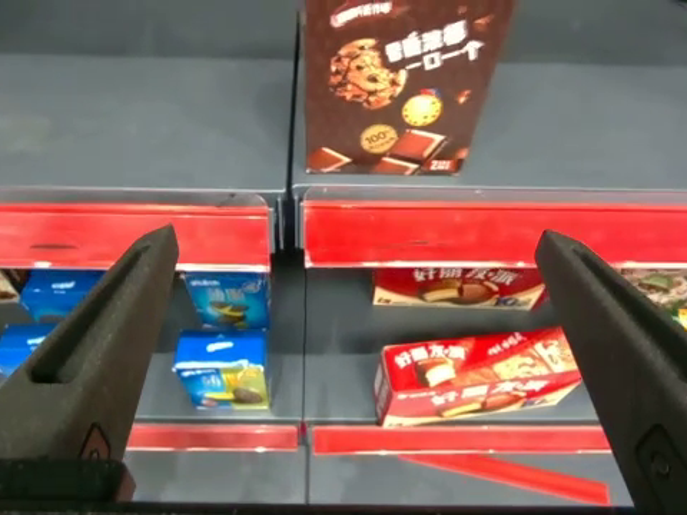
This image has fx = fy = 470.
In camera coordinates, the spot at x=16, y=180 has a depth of 10 inches.
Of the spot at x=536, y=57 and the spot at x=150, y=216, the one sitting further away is the spot at x=536, y=57.
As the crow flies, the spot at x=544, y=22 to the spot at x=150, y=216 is 14 inches.
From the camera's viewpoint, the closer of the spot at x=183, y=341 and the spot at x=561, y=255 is the spot at x=561, y=255.
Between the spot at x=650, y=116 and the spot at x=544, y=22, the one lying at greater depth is the spot at x=544, y=22.
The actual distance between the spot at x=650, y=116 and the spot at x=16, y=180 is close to 16 inches.
